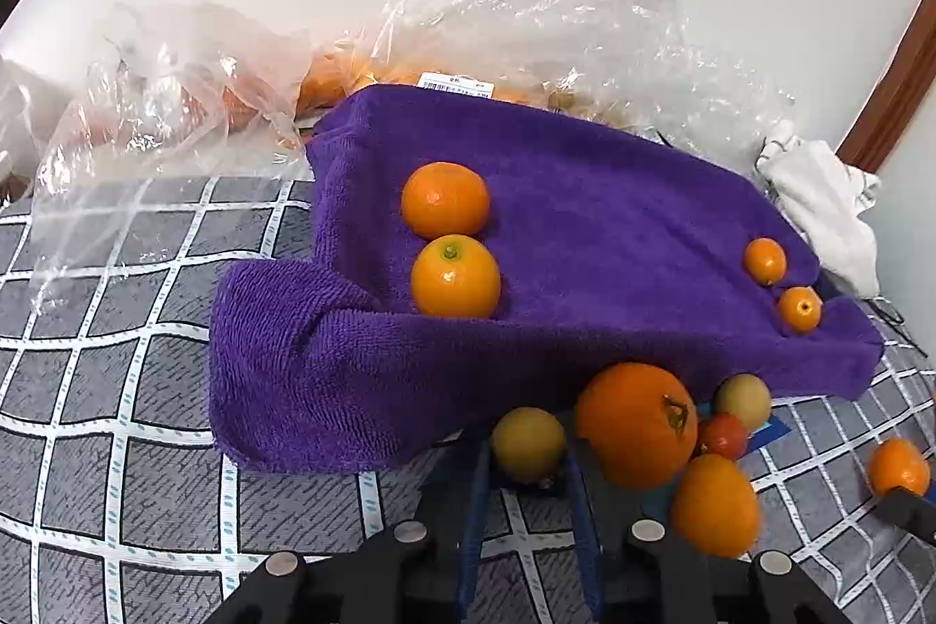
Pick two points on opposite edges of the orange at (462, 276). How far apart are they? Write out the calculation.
Real size ≈ 3.0 cm
Edges: (410, 276), (499, 276)
Apparent size = 499 - 410 = 89 px
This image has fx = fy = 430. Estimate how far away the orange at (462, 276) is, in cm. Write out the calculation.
Distance from the camera = focal length × real size / apparent size = 430 × 3.0 / 89 = 14.5 cm
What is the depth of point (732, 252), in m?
0.286
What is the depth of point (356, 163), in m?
0.162
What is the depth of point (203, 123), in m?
0.160
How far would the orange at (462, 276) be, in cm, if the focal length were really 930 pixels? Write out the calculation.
Distance from the camera = focal length × real size / apparent size = 930 × 3.0 / 89 = 31.3 cm
